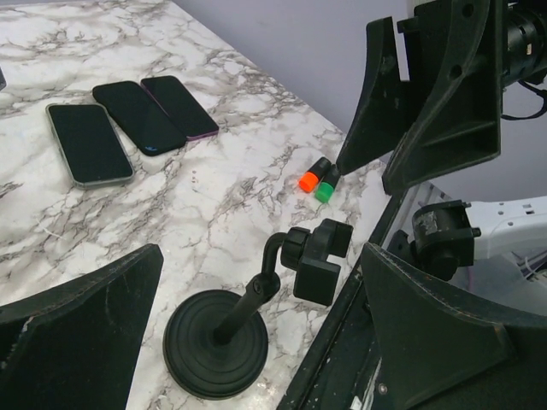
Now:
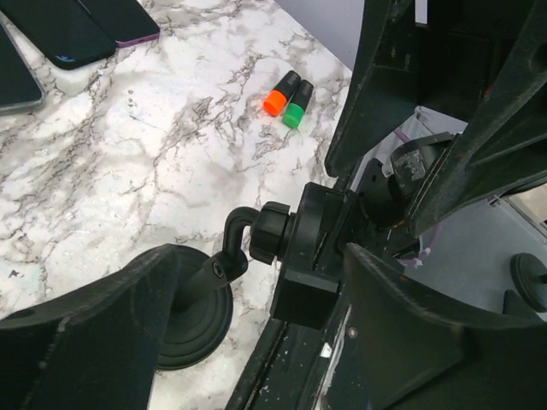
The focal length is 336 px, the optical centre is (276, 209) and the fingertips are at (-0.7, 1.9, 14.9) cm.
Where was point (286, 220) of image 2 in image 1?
[306, 236]
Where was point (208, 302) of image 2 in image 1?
[246, 337]
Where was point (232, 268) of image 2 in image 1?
[269, 285]
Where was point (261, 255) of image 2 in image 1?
[289, 261]
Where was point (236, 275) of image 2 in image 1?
[271, 292]
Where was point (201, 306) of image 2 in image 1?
[240, 342]
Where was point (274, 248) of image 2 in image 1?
[297, 255]
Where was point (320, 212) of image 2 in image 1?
[331, 231]
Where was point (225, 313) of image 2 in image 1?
[261, 350]
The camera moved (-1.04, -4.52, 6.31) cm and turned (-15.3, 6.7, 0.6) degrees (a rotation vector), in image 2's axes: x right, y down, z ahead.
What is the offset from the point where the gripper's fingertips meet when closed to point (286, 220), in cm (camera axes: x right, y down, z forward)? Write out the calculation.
Same point in image 1: (306, 236)
Lens distortion: small
With the camera's turn undone = (306, 236) rotated by (15.3, -6.7, -0.6) degrees = (266, 145)
Disparity in y = 145 - 220 = -75 px
Pixels from centre = 145 - 209 = -64 px
Depth = (focal length · move down - pixels from centre · move ahead) / disparity = (336 · (-4.52) - (-64) · 6.31) / (-75) = (-1518.72 - (-403.84)) / (-75) = -1114.88 / (-75) = 14.9 cm
Right of the camera = (x - centre x) · depth / focal length = (286 - 276) · 14.9 / 336 = 0.4 cm
Down from the camera = (y - centre y) · depth / focal length = (220 - 209) · 14.9 / 336 = 0.5 cm
Offset = (right, down, depth) - fingertips = (0.4, 0.5, 14.9) - (-0.7, 1.9, 14.9) = (1.1, -1.4, 0.0) cm
Between the fingers? maybe
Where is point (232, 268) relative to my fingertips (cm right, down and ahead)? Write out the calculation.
Same point in image 1: (269, 285)
Lens distortion: small
With the camera's turn undone = (269, 285) rotated by (15.3, -6.7, -0.6) degrees = (230, 194)
Disparity in y = 194 - 268 = -74 px
Pixels from centre = 194 - 209 = -15 px
Depth = (focal length · move down - pixels from centre · move ahead) / disparity = (336 · (-4.52) - (-15) · 6.31) / (-74) = (-1518.72 - (-94.65)) / (-74) = -1424.07 / (-74) = 19.2 cm
Right of the camera = (x - centre x) · depth / focal length = (232 - 276) · 19.2 / 336 = -2.5 cm
Down from the camera = (y - centre y) · depth / focal length = (268 - 209) · 19.2 / 336 = 3.4 cm
Offset = (right, down, depth) - fingertips = (-2.5, 3.4, 19.2) - (-0.7, 1.9, 14.9) = (-1.8, 1.5, 4.3) cm
Between the fingers? no
